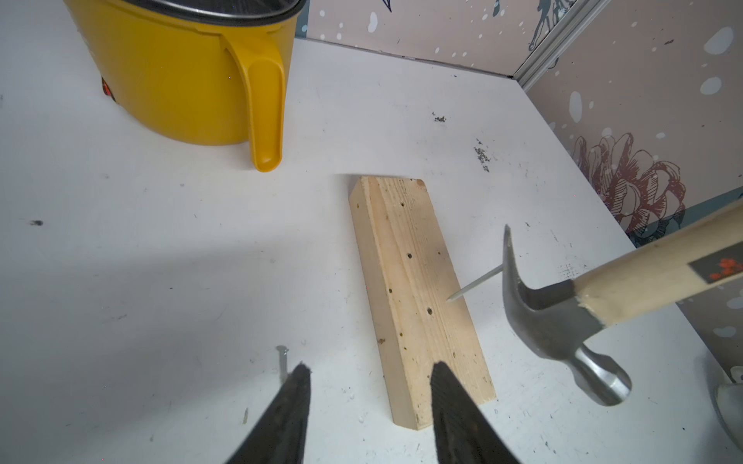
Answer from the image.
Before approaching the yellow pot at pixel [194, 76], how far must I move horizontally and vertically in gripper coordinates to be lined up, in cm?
Left by 12.6 centimeters / up by 9.4 centimeters.
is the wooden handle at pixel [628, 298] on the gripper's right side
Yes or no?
Yes.
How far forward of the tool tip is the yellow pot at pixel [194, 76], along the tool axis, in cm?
~15.1 centimeters.
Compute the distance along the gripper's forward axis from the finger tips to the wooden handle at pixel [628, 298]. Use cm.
~5.3 centimeters.
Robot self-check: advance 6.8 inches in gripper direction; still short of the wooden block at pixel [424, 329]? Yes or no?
No.
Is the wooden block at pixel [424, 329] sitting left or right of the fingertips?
Right.
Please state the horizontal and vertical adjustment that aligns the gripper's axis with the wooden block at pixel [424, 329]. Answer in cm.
Right by 4.4 centimeters / down by 7.8 centimeters.
